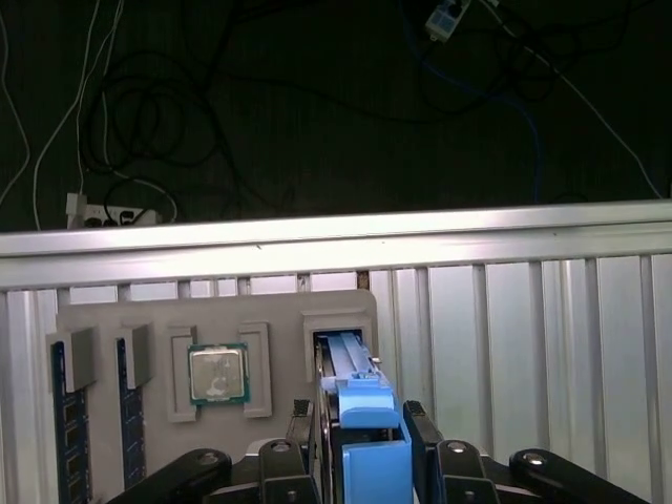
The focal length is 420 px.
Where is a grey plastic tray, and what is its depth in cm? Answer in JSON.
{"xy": [285, 316], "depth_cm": 27.0}
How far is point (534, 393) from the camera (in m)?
0.28
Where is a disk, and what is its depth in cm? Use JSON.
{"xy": [356, 362], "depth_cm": 17.8}
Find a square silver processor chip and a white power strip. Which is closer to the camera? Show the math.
Square silver processor chip: pixel (218, 374), depth: about 25.6 cm
White power strip: pixel (98, 210), depth: about 107.5 cm
Comparison: 25.6 < 107.5
Closer: square silver processor chip
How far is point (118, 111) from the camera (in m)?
1.09
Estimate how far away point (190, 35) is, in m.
1.09
